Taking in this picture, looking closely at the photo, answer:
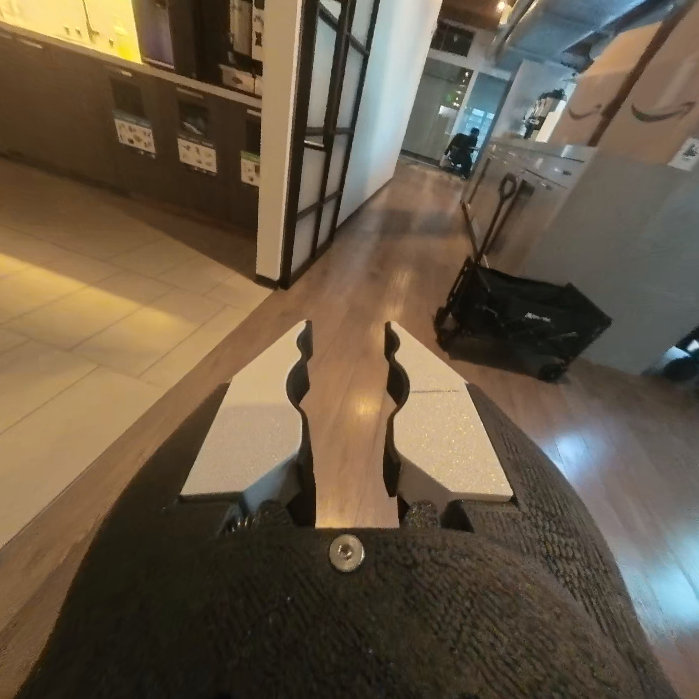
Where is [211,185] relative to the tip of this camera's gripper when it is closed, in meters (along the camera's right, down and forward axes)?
(-0.980, -1.150, 1.928)

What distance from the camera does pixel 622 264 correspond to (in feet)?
5.581

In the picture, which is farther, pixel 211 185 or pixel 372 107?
pixel 372 107

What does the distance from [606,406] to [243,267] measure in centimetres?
241.0

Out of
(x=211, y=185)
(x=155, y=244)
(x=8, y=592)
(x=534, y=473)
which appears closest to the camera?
(x=534, y=473)

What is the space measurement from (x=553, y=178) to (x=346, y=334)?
1657mm

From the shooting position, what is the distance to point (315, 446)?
3.620 ft

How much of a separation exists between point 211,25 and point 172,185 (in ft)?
3.139

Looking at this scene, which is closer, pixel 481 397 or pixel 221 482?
pixel 221 482

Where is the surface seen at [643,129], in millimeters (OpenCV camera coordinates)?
(1617, -1212, 1615)

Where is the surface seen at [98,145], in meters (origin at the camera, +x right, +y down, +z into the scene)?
(-1.814, -1.475, 2.117)

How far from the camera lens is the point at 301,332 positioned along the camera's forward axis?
12.3cm

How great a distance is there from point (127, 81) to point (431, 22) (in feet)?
14.117

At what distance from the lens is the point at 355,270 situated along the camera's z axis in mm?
2360

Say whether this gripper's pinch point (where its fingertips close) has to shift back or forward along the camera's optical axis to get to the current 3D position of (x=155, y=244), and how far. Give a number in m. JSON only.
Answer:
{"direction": "forward", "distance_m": 1.788}

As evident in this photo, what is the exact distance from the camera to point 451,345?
1.785 metres

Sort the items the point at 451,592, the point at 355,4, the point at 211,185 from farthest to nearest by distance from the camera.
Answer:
1. the point at 211,185
2. the point at 355,4
3. the point at 451,592

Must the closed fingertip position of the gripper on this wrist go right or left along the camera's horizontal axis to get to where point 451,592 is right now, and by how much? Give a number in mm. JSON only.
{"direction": "right", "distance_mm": 16}

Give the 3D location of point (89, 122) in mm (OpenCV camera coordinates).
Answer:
(-1804, -1576, 2037)

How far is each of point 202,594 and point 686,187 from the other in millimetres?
2349

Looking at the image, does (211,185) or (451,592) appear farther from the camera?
(211,185)

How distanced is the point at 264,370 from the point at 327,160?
2083mm

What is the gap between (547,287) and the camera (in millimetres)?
1806

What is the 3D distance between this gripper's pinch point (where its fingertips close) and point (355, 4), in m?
2.194

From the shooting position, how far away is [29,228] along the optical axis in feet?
5.699

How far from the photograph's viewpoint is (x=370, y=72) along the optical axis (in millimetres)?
2213

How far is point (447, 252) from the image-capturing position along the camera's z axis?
3.270 meters
